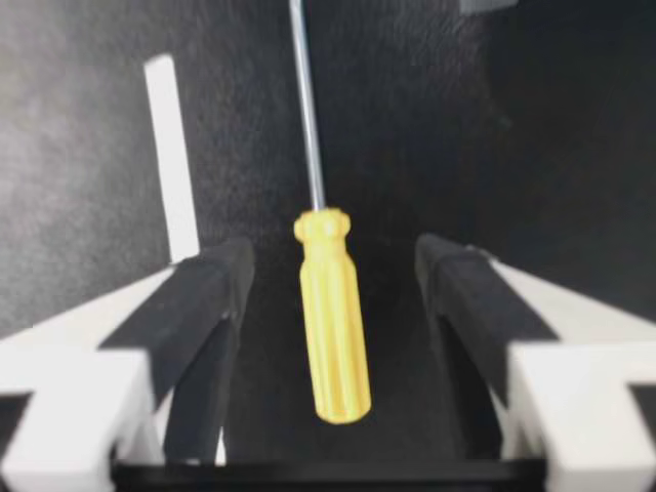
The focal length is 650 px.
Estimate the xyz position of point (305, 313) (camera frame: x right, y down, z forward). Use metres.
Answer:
(-0.006, 0.018, 0.203)

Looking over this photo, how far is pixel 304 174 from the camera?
21.4 centimetres

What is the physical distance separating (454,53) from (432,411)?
11.9 cm

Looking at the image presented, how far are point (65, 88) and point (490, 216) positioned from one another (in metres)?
0.145

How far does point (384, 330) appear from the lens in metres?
0.219

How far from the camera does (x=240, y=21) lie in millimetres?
210

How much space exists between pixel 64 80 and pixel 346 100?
92 mm

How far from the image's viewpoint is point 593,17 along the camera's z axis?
0.210m

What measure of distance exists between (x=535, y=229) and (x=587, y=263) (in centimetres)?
2.1

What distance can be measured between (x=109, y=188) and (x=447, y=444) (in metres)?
0.142

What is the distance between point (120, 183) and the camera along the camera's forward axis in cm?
21.5

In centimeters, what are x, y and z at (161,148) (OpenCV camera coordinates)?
(-5.4, -3.5, 21.4)

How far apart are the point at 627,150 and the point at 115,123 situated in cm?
16.8

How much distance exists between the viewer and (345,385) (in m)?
0.198

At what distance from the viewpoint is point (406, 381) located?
220 mm

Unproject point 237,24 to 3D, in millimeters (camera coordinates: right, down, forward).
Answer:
(-28, -75, 210)

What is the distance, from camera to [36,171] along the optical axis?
0.215 meters

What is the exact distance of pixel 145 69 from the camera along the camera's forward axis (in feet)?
0.695
